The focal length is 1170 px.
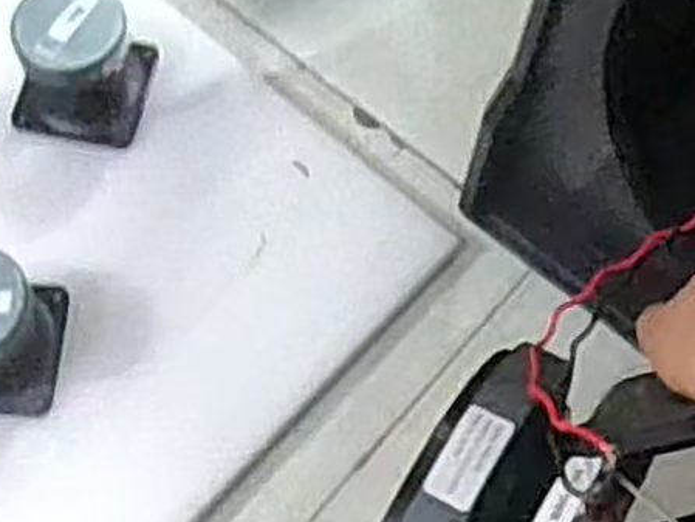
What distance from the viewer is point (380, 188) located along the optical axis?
86.3 cm

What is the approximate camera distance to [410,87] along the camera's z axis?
0.94 m

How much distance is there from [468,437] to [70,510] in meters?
0.42

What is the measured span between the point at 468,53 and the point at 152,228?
299 millimetres

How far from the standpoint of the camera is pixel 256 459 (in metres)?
0.81

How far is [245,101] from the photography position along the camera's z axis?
88.6 cm

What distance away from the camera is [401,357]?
0.86 meters

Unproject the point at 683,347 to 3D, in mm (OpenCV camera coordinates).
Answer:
(114, 29, 402)

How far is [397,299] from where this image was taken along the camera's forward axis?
33.15 inches

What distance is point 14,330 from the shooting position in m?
0.73

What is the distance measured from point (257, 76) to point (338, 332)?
0.22 metres

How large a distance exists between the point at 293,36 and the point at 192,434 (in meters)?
0.34

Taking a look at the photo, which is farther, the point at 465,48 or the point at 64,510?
the point at 465,48

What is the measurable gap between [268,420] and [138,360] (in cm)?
9.9

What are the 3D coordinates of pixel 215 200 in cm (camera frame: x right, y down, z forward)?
(-9.5, -4.4, 84.4)

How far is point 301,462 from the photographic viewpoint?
2.687 ft

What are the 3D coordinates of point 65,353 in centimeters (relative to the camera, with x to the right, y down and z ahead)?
(-19.3, 6.3, 80.7)

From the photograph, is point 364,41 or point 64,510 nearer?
point 64,510

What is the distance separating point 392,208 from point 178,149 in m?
0.16

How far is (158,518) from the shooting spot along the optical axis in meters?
0.79

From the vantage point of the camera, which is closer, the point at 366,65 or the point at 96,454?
the point at 96,454
